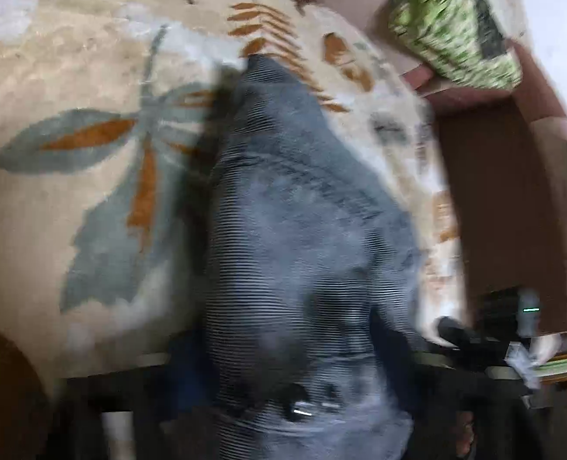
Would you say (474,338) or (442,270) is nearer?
(474,338)

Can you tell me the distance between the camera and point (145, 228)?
105 mm

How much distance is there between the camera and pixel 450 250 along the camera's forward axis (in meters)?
0.488

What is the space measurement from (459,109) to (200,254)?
35.06 inches

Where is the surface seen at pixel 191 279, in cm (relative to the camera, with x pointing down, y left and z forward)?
(2.3, 4.3, 11.6)

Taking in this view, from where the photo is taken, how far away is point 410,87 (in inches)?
23.67

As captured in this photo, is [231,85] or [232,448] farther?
[231,85]

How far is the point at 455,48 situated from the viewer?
1.266 feet

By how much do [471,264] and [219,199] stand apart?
717 mm

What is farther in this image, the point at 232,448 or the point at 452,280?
the point at 452,280

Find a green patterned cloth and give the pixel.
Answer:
[450, 27]

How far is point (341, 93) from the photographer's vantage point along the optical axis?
0.275 m

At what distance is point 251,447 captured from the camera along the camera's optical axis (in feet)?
0.239

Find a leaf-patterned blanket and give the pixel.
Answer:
[51, 71]

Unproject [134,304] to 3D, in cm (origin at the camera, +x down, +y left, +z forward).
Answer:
(3.0, 6.2, 9.4)

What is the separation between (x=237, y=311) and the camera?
3.78 inches

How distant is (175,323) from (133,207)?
0.054 metres

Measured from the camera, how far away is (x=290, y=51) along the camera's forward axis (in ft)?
0.734

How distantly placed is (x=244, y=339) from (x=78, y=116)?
0.122 meters
